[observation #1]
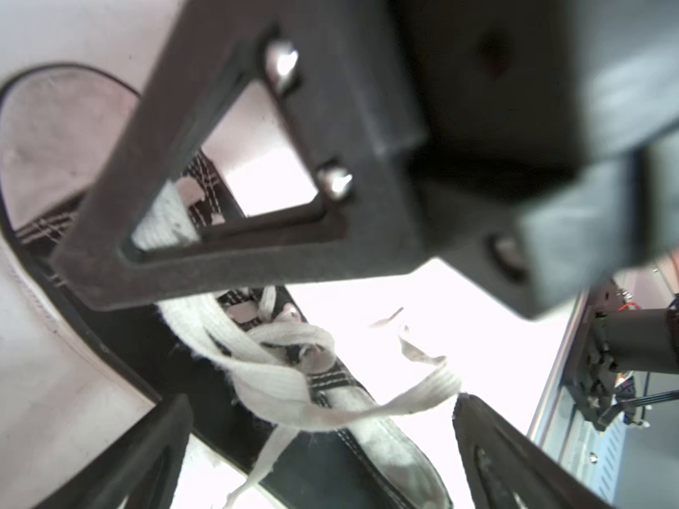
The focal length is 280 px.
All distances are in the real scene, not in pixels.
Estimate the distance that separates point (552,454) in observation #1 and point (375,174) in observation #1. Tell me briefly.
Somewhere around 34.5 cm.
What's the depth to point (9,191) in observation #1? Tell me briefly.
Close to 9.3 cm.
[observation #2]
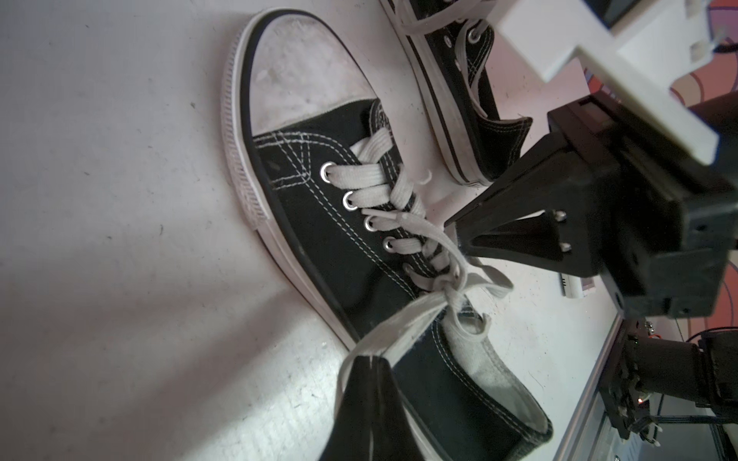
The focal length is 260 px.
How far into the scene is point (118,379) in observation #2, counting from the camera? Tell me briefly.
9.6 cm from the camera.
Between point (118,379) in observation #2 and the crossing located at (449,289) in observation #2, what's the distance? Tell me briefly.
Best guess: 14.4 cm.
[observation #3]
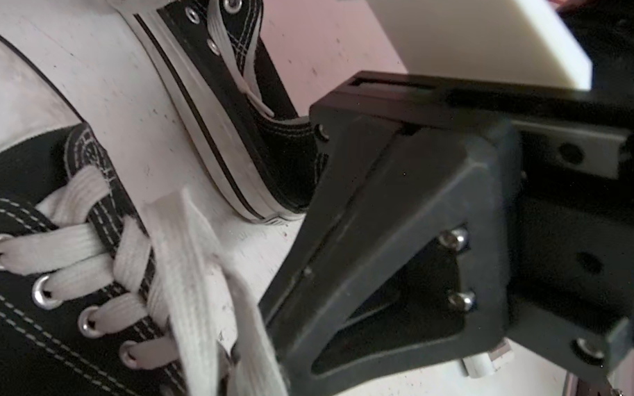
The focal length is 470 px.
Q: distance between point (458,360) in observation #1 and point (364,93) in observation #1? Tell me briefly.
About 23.5 cm.
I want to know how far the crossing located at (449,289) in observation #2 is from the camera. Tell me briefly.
Its depth is about 13.8 cm.
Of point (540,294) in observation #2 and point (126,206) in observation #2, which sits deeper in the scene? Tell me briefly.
Point (540,294) in observation #2, by depth.
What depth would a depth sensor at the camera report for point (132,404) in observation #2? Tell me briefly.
Close to 9.7 cm.
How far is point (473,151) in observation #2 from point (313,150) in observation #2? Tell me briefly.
~13.0 cm
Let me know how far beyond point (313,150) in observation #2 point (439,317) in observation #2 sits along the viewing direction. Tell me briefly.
Roughly 3.3 cm.
